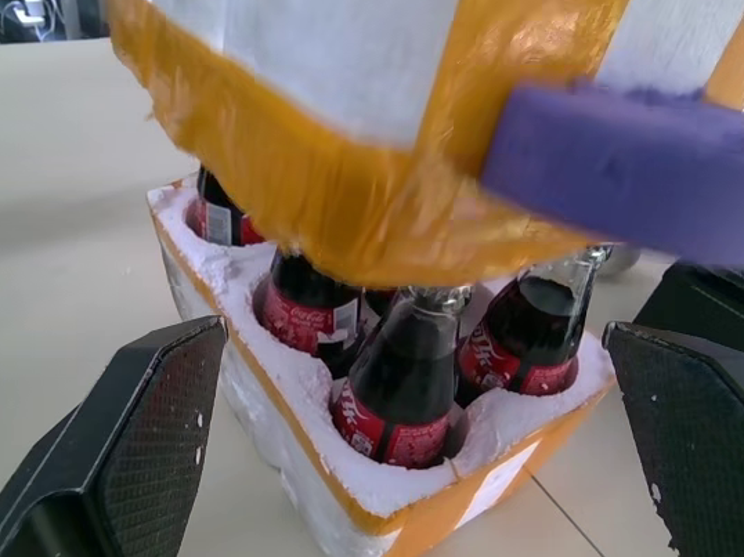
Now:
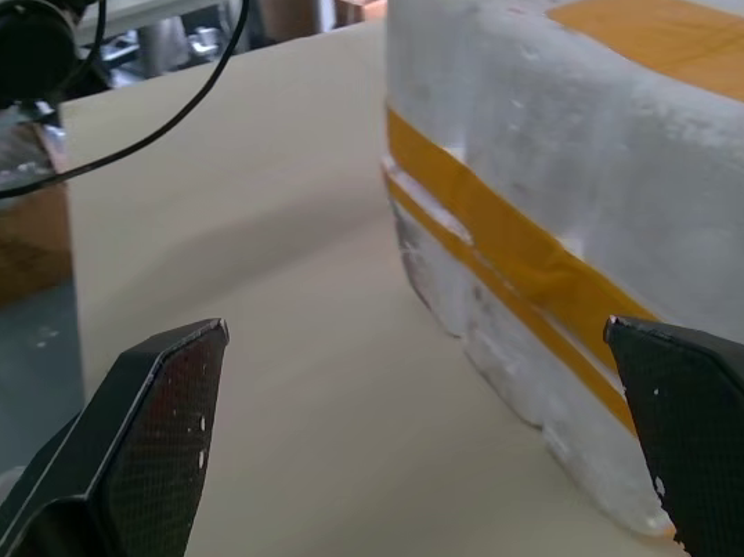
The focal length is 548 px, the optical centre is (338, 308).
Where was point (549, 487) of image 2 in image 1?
[285, 530]
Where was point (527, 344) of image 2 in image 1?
[260, 395]
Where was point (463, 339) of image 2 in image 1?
[219, 380]
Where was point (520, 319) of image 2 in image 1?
[253, 371]
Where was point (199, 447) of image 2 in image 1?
on the gripper
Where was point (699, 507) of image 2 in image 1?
on the gripper
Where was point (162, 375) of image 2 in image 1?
on the gripper
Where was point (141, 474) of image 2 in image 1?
on the gripper
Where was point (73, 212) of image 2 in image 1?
out of view
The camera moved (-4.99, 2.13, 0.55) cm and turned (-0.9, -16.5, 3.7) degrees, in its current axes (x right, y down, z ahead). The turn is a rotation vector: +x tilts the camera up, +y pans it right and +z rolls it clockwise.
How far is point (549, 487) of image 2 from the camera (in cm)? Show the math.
Same point in image 1: (285, 530)
Lens distortion: small
With the camera's turn undone = (285, 530) rotated by (0.9, 16.5, -3.7) degrees = (459, 522)
Disparity in x = 459 − 549 = -90 px
Pixels from centre = 459 − 338 = 121 px
Depth = (focal length × move right − pixels from centre × move ahead) ÷ disparity = (548 × (-4.99) − 121 × 0.55) ÷ (-90) = (-2734.52 − 66.55) ÷ (-90) = -2801.07 ÷ (-90) = 31.1 cm
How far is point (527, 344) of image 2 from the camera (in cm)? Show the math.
Same point in image 1: (260, 395)
Lens distortion: small
With the camera's turn undone = (260, 395) rotated by (0.9, 16.5, -3.7) degrees = (424, 386)
Disparity in x = 424 − 527 = -103 px
Pixels from centre = 424 − 338 = 86 px
Depth = (focal length × move right − pixels from centre × move ahead) ÷ disparity = (548 × (-4.99) − 86 × 0.55) ÷ (-103) = (-2734.52 − 47.3) ÷ (-103) = -2781.82 ÷ (-103) = 27.0 cm
